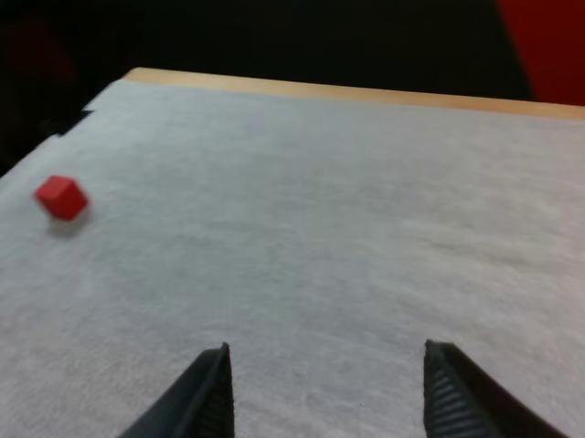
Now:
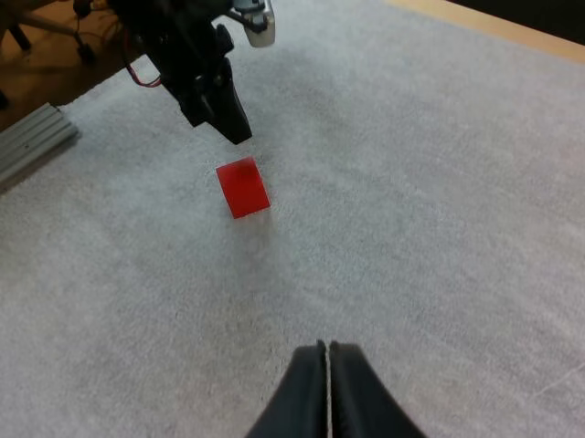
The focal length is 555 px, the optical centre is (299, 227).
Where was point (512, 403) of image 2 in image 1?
[398, 367]
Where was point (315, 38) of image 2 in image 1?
[160, 129]
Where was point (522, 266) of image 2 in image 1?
[377, 259]
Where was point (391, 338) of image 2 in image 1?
[286, 350]
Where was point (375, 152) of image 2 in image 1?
[235, 206]
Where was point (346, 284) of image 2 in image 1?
[236, 318]
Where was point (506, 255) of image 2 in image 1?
[363, 254]
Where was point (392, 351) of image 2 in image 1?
[290, 360]
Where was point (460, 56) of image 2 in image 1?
[286, 116]
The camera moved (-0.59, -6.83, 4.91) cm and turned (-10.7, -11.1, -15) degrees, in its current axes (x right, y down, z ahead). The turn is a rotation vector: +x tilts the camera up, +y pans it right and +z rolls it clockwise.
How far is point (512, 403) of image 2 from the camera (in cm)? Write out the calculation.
Match in image 1: (398, 367)
Lens distortion: small
With the camera's turn undone = (398, 367) rotated by (10.7, 11.1, 15) degrees = (480, 301)
Disparity in y = 301 − 403 = -102 px
Pixels from centre = 301 − 227 = 74 px
Depth = (focal length × move down − pixels from centre × move ahead) / disparity = (555 × (-6.83) − 74 × 4.91) / (-102) = (-3790.65 − 363.34) / (-102) = -4153.99 / (-102) = 40.7 cm
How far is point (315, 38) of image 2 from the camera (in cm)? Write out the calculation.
Match in image 1: (160, 129)
Lens distortion: small
With the camera's turn undone = (160, 129) rotated by (10.7, 11.1, 15) degrees = (309, 2)
Disparity in y = 2 − 38 = -36 px
Pixels from centre = 2 − 227 = -225 px
Depth = (focal length × move down − pixels from centre × move ahead) / disparity = (555 × (-6.83) − (-225) × 4.91) / (-36) = (-3790.65 − (-1104.75)) / (-36) = -2685.9 / (-36) = 74.6 cm
